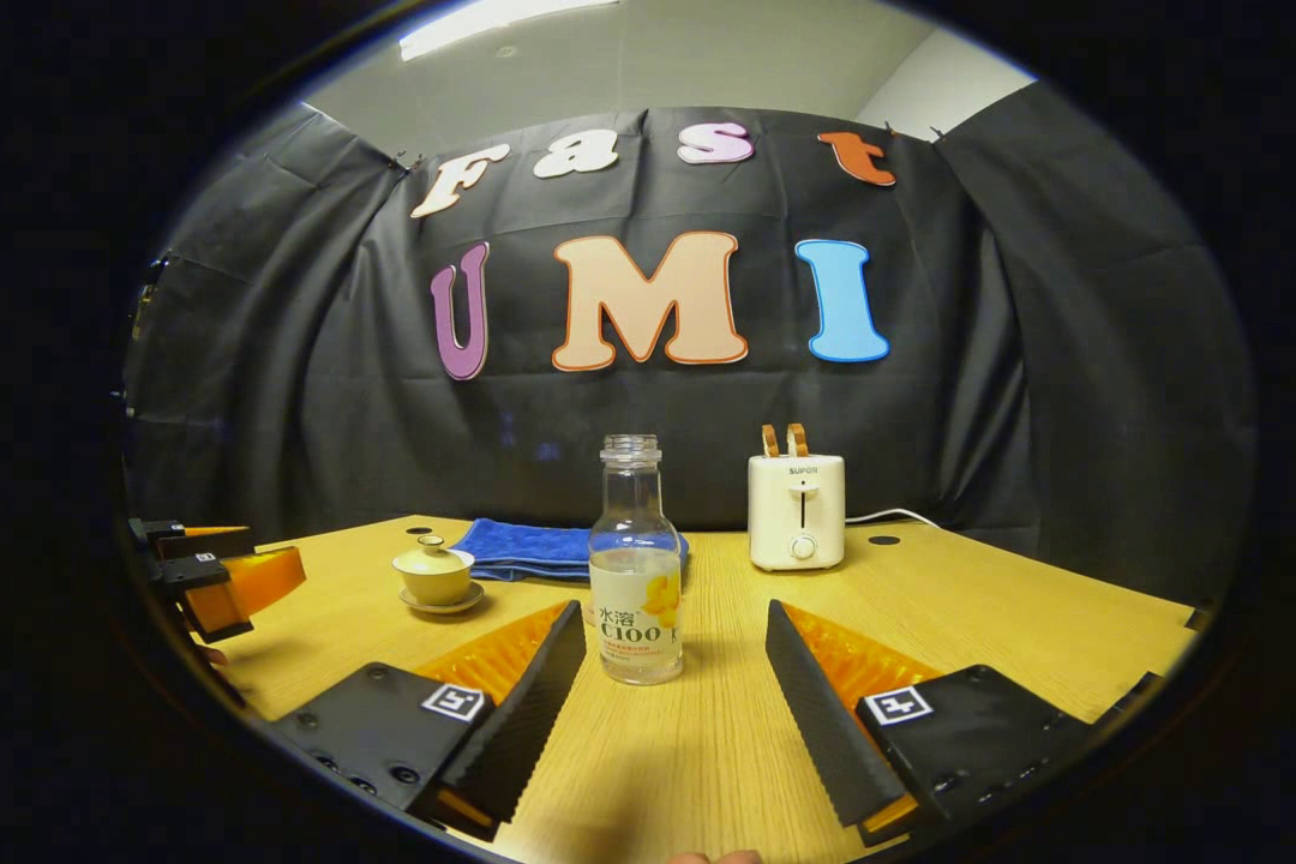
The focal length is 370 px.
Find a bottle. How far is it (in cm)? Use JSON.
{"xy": [634, 541], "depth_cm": 21.3}
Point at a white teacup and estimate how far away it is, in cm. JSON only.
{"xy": [431, 568], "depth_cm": 26.8}
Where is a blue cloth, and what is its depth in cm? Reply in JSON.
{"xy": [533, 556], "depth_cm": 41.4}
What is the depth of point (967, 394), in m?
0.580
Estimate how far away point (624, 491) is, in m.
0.224
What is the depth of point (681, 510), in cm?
67.3
